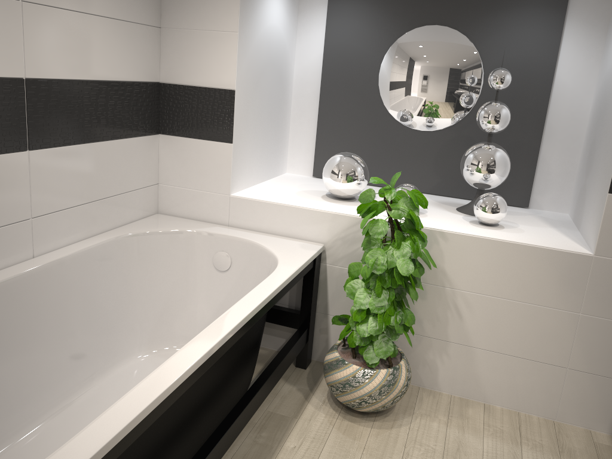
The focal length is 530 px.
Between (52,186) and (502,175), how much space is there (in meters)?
2.18

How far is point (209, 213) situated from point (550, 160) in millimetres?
1988

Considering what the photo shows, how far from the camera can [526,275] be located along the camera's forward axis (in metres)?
2.45

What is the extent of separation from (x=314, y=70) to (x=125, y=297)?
6.00ft

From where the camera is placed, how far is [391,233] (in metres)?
2.42

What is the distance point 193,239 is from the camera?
9.14 feet

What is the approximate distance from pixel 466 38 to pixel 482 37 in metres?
0.09

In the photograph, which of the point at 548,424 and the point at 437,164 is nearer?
the point at 548,424

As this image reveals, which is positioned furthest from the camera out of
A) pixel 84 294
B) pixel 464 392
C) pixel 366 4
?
pixel 366 4

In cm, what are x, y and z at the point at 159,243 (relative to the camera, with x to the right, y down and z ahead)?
(-76, 16, 274)

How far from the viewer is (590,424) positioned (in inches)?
98.2

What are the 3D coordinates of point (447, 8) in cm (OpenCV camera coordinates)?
(82, -118, 307)

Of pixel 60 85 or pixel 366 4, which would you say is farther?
pixel 366 4

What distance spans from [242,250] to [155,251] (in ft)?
1.48

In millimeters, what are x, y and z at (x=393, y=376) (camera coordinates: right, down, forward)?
(390, 734, 2360)

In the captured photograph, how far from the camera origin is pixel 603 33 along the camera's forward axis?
9.42 ft

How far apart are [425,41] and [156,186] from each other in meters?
1.78

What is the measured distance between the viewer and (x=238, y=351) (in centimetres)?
213

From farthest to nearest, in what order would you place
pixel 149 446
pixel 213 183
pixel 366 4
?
pixel 366 4
pixel 213 183
pixel 149 446

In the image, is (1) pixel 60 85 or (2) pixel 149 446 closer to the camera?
(2) pixel 149 446

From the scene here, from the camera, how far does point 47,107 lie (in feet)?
7.09

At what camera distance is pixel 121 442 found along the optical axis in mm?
1275

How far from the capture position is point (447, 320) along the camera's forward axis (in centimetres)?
262
